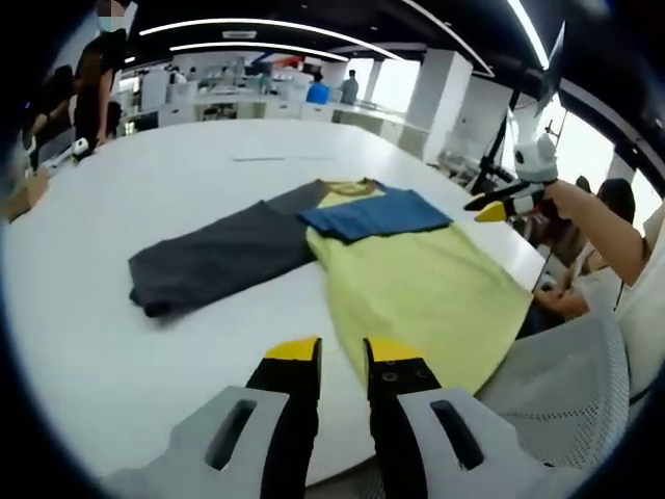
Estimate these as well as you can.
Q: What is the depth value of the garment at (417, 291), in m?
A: 0.26 meters
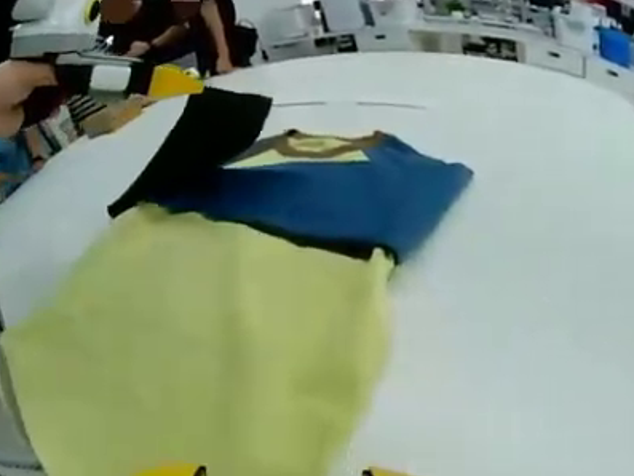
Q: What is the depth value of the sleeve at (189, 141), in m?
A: 0.31 meters
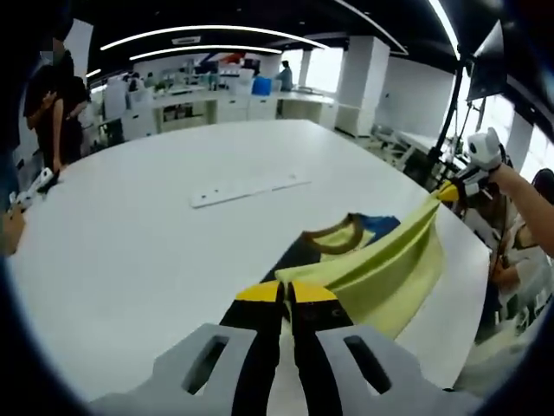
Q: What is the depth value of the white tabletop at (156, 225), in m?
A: 0.28 meters
